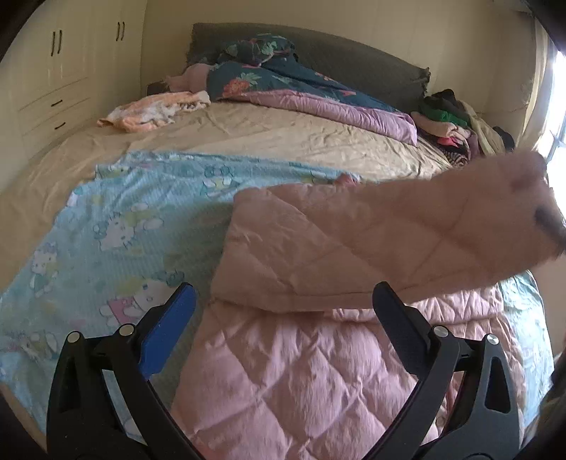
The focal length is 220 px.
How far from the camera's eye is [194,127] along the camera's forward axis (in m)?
0.659

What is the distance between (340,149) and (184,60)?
201.2cm

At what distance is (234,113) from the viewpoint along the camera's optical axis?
841 millimetres

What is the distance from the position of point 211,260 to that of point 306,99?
0.985 metres

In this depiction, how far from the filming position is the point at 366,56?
133.0 cm

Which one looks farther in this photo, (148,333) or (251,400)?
(251,400)

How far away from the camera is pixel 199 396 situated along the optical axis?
130 millimetres

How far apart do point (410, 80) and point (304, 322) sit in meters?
2.113

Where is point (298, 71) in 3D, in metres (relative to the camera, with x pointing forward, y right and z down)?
(1.078, 0.093, -0.927)

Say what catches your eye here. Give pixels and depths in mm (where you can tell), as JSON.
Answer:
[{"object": "pink quilted jacket", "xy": [304, 372], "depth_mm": 169}, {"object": "light blue cartoon-print sheet", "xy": [116, 226], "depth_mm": 286}, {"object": "peach cloth", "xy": [151, 109], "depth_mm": 669}, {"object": "lifted sleeve", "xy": [407, 234]}]

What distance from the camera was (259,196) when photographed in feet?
0.990

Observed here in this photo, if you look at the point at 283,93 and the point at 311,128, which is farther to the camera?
the point at 283,93

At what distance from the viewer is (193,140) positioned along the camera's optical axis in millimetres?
575

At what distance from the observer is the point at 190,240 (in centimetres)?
29.8

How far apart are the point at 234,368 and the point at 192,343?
5.0 centimetres

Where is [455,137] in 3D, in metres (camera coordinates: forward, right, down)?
(1.148, 1.289, -0.653)

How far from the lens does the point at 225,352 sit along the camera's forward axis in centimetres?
16.9

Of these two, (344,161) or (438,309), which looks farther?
(344,161)
